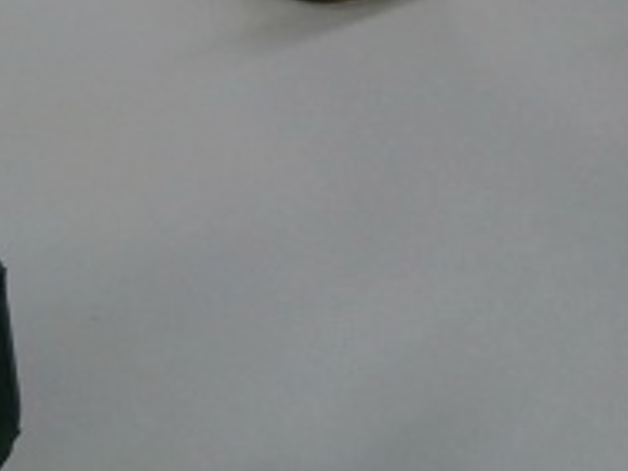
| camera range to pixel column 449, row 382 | 166 millimetres |
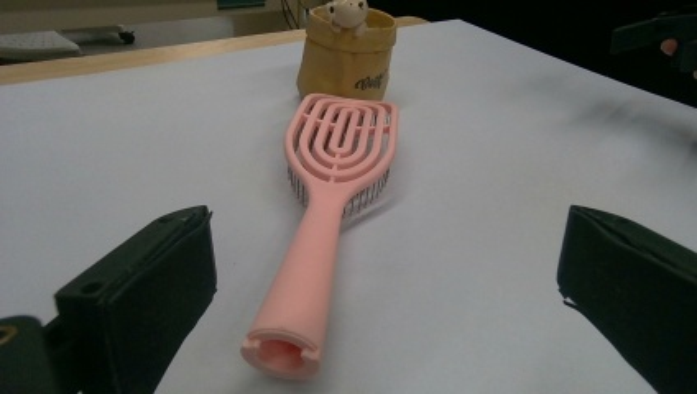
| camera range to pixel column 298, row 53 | 430 millimetres |
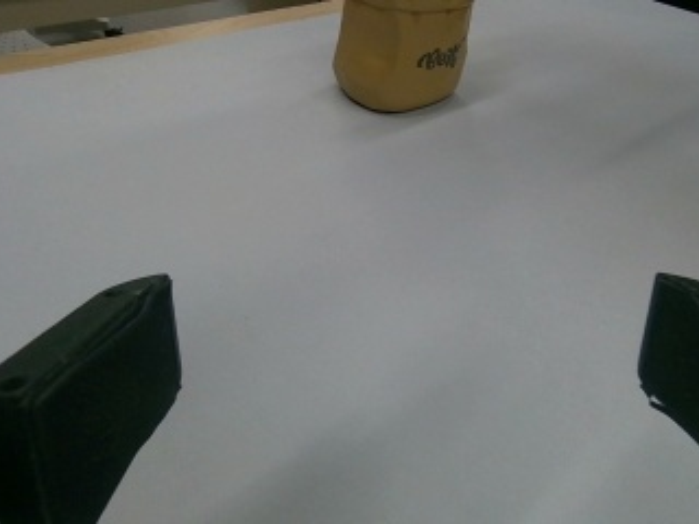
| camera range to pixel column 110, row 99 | 293 millimetres |
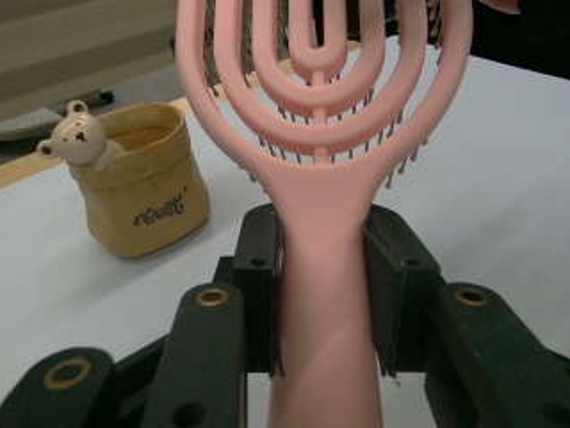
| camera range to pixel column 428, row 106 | 85 millimetres |
